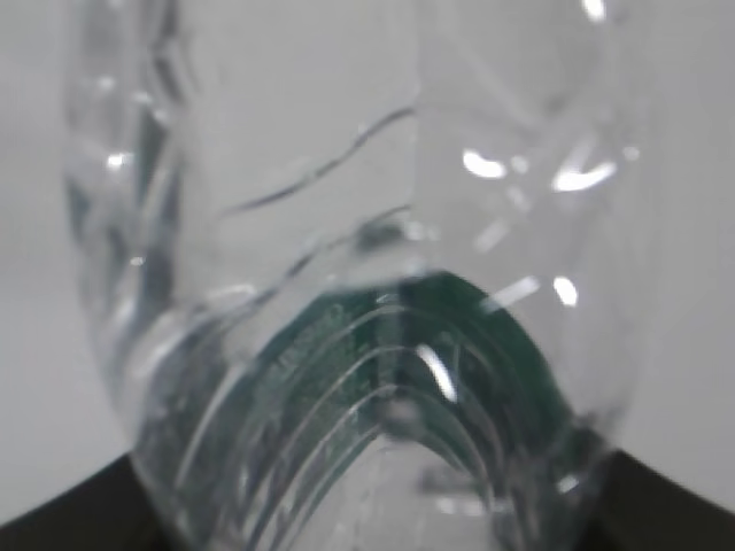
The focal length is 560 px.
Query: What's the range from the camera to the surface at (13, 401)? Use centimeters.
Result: 35.9 cm
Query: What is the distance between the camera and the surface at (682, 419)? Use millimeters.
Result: 287 mm
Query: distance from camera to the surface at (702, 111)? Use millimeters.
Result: 294 mm
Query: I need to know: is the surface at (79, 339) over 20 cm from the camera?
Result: yes
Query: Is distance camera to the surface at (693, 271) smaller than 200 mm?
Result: no
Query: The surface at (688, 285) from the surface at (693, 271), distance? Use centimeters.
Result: 0.7 cm
